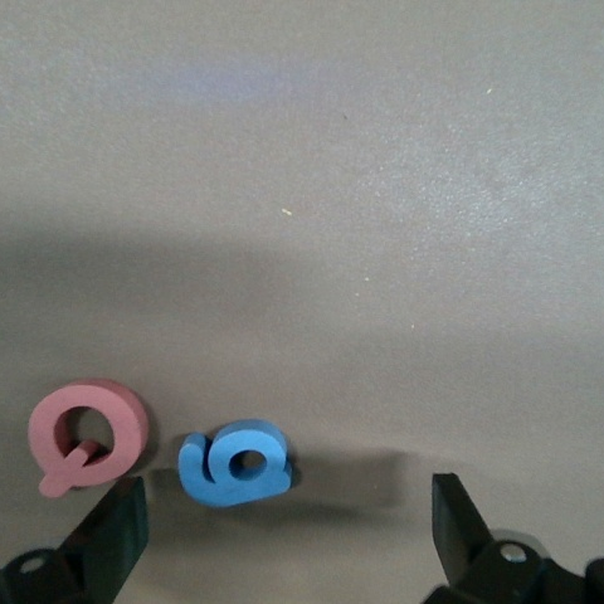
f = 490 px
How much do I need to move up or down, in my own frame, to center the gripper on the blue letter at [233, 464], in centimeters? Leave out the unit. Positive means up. +1.1
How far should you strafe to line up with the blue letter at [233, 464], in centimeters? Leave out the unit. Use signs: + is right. -1.7
